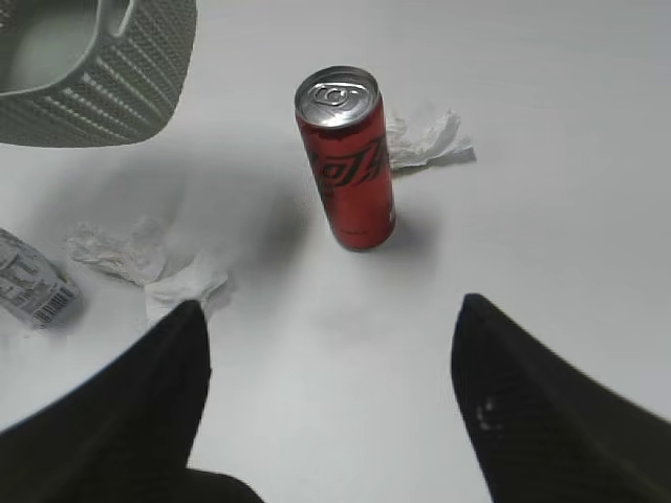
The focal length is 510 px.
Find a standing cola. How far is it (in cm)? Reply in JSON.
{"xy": [346, 157], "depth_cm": 32.0}
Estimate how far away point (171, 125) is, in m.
0.53
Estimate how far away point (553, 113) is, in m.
0.46
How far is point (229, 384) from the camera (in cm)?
37.2
